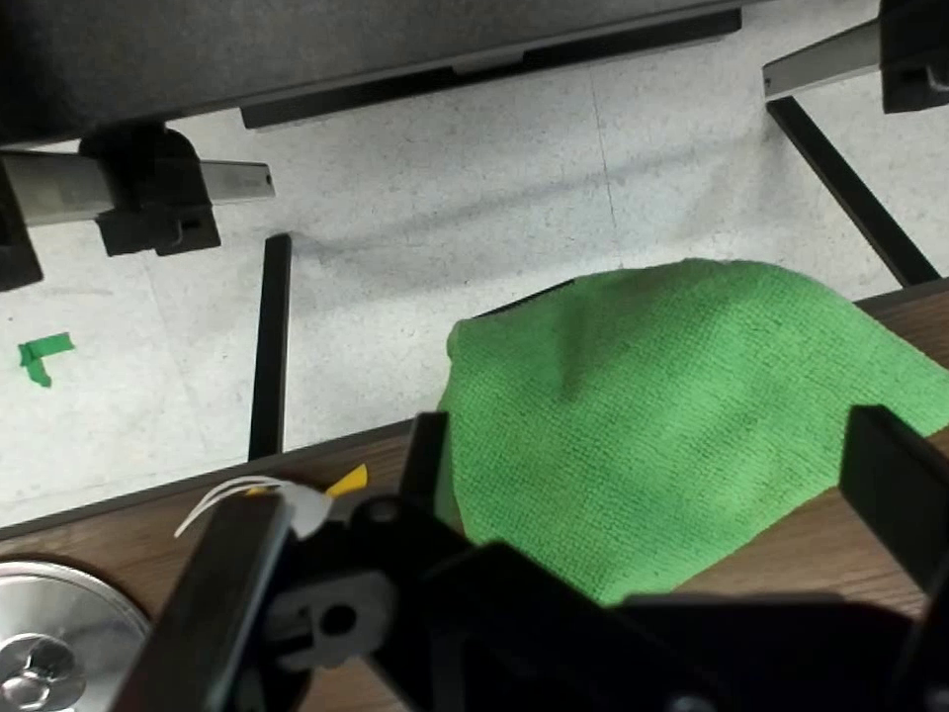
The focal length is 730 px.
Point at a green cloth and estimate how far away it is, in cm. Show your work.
Location: (652, 392)
Endpoints: (650, 269), (749, 539)
Size in the image = √((749 − 650)² + (539 − 269)²) = 288 px
Physical size ≈ 10.2 cm
Depth = focal length × physical size ÷ size in the image = 730 × 10.2 ÷ 288 = 25.9 cm
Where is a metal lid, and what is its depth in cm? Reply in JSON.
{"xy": [29, 634], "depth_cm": 28.4}
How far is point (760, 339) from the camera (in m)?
0.236
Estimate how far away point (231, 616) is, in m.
0.090
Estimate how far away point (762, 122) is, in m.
0.941
